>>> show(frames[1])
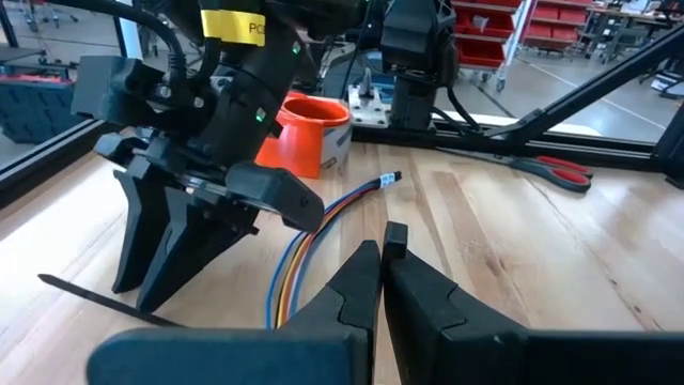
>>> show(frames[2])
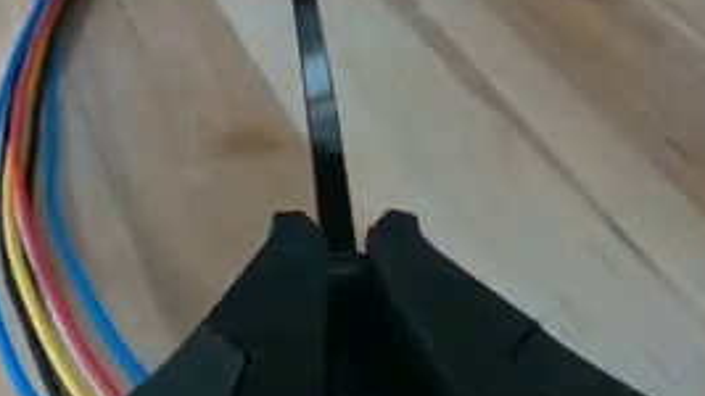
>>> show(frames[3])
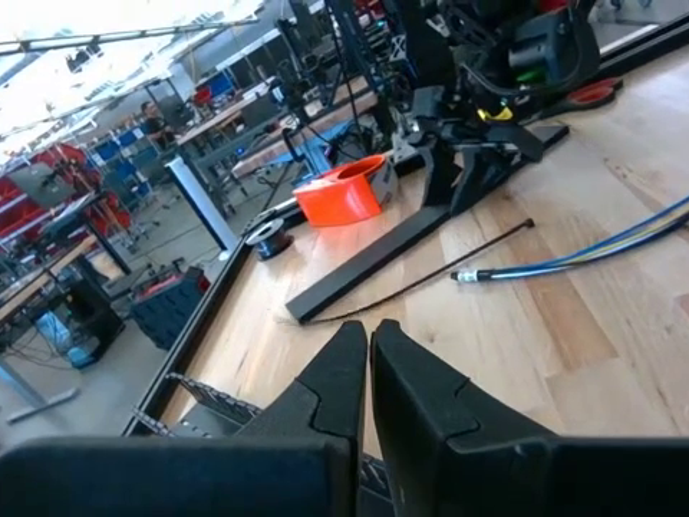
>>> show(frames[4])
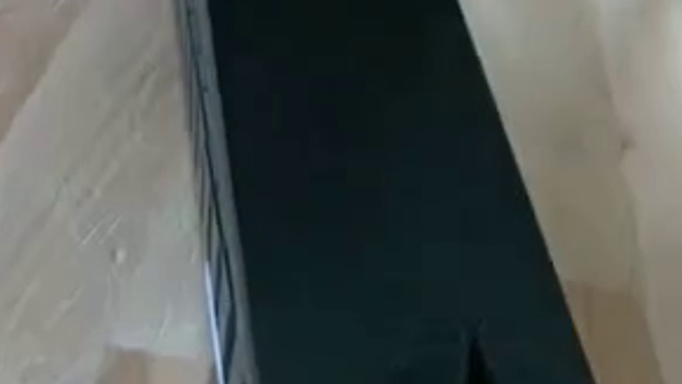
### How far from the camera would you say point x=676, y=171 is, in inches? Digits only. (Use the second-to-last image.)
15.7

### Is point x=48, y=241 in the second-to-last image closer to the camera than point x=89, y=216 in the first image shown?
No.

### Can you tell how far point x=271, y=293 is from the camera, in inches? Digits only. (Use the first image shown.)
9.1

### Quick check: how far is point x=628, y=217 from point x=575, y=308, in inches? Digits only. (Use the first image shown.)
7.5

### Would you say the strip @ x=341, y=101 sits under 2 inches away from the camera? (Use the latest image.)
No.

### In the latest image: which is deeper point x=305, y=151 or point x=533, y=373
point x=305, y=151

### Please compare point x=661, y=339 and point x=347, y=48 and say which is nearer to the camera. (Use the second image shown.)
point x=661, y=339

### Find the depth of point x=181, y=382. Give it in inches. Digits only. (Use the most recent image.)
6.5

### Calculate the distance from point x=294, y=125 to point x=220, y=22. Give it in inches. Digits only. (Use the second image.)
1.7

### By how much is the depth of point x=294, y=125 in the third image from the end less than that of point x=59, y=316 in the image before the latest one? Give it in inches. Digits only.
128.0

